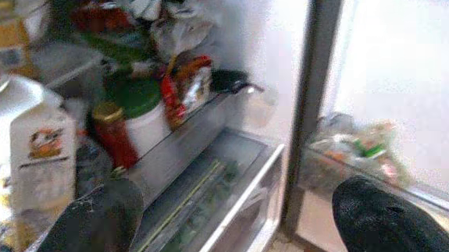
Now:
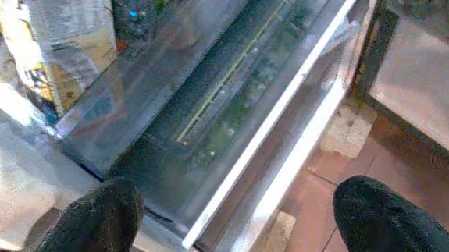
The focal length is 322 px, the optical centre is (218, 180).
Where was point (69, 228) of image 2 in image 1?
on the gripper
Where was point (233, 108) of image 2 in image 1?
[168, 249]
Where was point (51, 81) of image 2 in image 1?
[16, 233]
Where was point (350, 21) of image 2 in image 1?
[261, 187]
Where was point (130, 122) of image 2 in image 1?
out of view
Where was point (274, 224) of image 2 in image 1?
out of view
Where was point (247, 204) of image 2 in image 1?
out of view
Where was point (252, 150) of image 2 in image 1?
out of view
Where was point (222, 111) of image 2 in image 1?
out of view
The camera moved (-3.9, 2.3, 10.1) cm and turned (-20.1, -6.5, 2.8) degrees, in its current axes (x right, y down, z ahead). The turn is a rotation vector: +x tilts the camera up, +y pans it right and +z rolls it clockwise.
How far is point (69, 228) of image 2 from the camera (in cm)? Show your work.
Match in image 1: it moves with the camera, so can't triangulate
Estimated depth ≈ 6.8 cm
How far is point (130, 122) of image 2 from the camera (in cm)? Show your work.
Match in image 1: out of view, so can't triangulate
Estimated depth ≈ 35.5 cm
